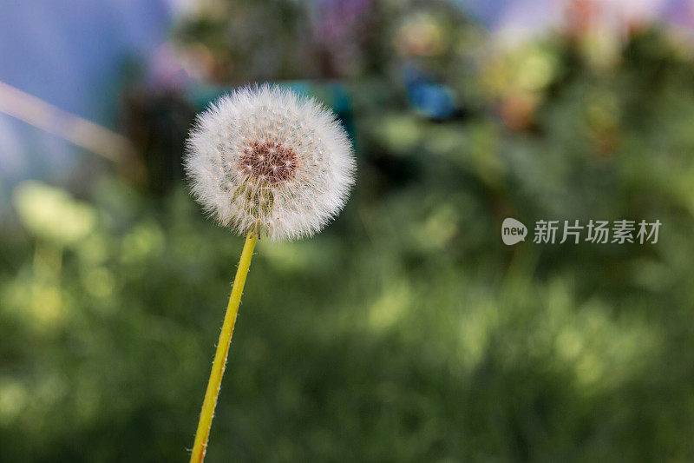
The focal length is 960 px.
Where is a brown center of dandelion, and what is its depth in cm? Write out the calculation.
Pixel: (269, 162)
Opposite edges: (240, 156), (296, 166)
Size in pixels = √((296 - 240)² + (166 - 156)²) = 57 px
True size ≈ 1.5 cm
Depth = focal length · true size / size in pixels = 960 · 1.5 / 57 = 25.3 cm
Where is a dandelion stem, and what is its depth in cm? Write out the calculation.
Pixel: (221, 353)
Opposite edges: (195, 461), (251, 234)
Size in pixels = √((251 - 195)² + (461 - 234)²) = 234 px
True size ≈ 5.6 cm
Depth = focal length · true size / size in pixels = 960 · 5.6 / 234 = 23.0 cm
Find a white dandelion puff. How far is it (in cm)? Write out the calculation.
Pixel: (269, 162)
Opposite edges: (189, 138), (350, 187)
Size in pixels = √((350 - 189)² + (187 - 138)²) = 168 px
True size ≈ 4.6 cm
Depth = focal length · true size / size in pixels = 960 · 4.6 / 168 = 26.3 cm
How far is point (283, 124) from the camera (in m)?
0.265
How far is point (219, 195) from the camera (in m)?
0.252
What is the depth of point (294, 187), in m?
0.258
